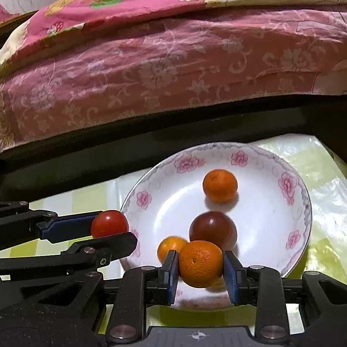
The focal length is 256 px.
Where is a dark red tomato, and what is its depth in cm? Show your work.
Position in the image: (212, 229)
Endpoints: (192, 222), (237, 236)
Apparent size = √((237 - 192)² + (236 - 222)²) = 47 px
Physical size ≈ 4.0 cm
Depth = focal length × physical size / apparent size = 256 × 4.0 / 47 = 21.8 cm
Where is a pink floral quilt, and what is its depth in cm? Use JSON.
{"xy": [199, 55], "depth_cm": 25.5}
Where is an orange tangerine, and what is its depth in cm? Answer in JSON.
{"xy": [200, 264], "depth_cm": 13.2}
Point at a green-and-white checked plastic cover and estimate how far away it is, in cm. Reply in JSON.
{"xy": [343, 228], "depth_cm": 21.5}
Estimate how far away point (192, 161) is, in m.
0.289
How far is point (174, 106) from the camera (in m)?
0.295
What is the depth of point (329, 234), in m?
0.217
